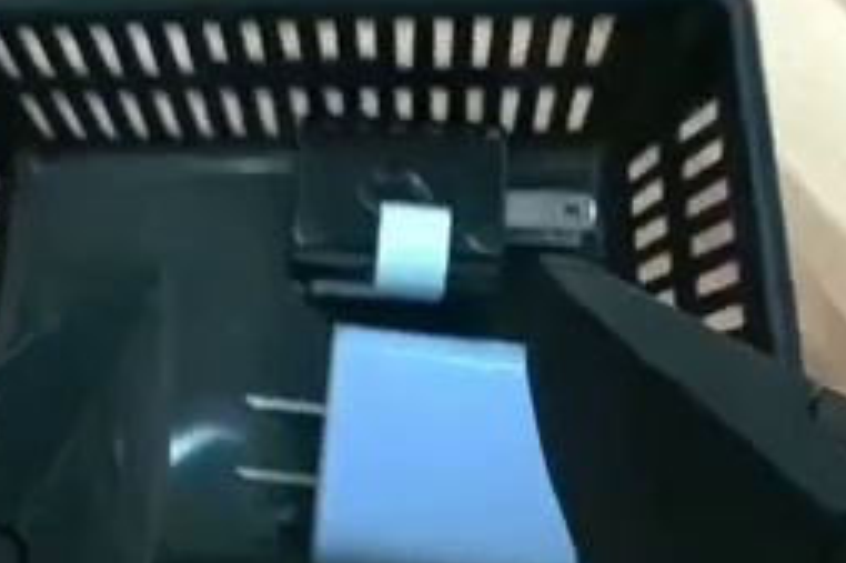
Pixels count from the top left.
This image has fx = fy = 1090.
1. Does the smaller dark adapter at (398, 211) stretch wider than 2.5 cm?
Yes
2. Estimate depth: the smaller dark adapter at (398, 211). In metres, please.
0.191
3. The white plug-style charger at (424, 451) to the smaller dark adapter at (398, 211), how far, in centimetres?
4.1
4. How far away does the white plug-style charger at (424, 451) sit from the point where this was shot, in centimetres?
18.3
